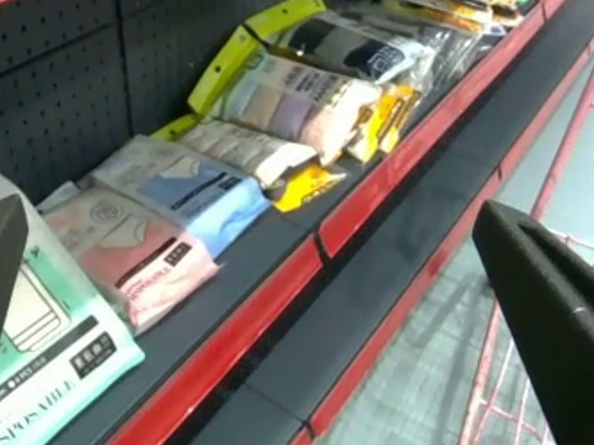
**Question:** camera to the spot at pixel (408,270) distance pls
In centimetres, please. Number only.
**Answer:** 120.6

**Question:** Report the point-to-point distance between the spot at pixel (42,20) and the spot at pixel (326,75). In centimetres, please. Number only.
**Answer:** 36.3

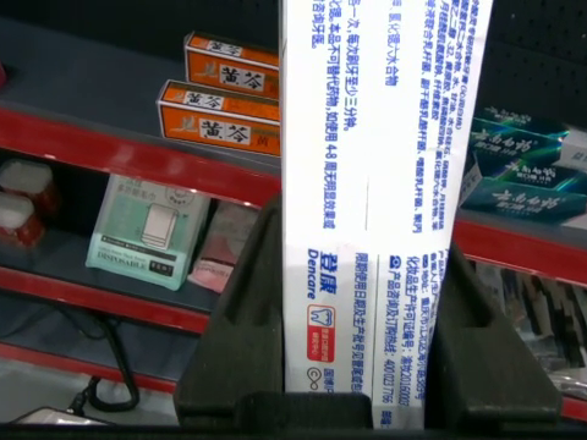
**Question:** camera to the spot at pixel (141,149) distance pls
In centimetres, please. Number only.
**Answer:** 40.0

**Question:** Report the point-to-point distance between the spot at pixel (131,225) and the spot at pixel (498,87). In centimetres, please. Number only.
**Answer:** 65.6

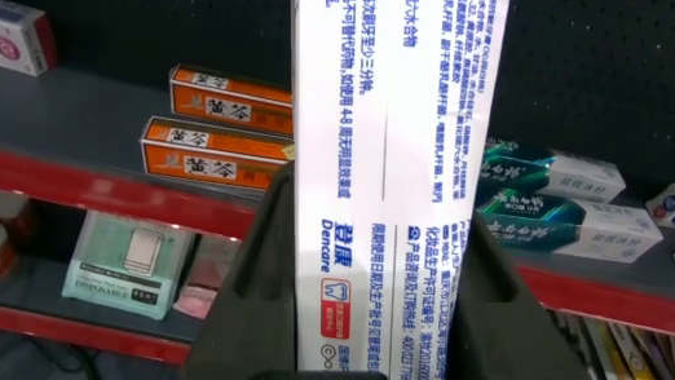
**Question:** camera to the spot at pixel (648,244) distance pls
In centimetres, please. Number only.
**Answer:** 45.4

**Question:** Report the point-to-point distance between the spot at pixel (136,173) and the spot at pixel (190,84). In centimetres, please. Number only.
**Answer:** 11.1

